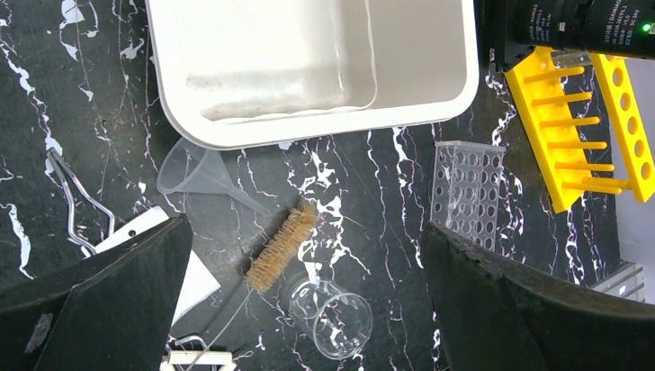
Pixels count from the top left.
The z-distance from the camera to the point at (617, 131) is 0.467 m.
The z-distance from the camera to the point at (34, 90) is 0.275 m.
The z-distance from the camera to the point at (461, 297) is 0.112 m.
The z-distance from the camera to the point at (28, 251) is 0.281 m.
